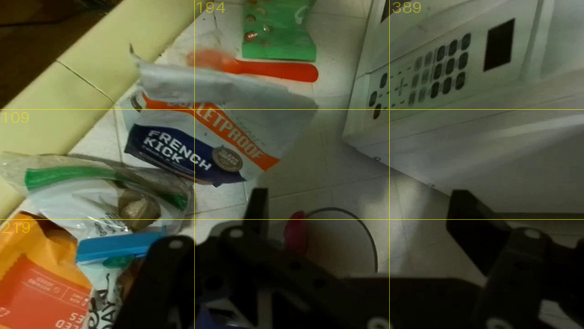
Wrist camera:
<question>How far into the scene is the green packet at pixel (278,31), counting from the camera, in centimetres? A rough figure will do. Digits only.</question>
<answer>37</answer>
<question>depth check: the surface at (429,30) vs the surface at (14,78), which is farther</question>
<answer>surface at (14,78)</answer>
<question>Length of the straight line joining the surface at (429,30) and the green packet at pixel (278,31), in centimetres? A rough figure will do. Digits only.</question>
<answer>16</answer>
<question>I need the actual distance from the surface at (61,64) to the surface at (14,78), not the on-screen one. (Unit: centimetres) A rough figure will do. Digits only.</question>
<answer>100</answer>
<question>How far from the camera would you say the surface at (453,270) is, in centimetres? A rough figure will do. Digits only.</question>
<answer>50</answer>
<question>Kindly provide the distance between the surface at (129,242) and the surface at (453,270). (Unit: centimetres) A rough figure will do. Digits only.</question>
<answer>45</answer>
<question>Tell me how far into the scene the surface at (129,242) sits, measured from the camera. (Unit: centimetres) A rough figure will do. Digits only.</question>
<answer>23</answer>
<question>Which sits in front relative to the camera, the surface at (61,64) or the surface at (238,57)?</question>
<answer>surface at (61,64)</answer>
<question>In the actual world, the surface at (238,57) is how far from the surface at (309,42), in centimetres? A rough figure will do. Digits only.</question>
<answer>8</answer>
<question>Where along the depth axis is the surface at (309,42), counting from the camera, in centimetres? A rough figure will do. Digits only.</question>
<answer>38</answer>
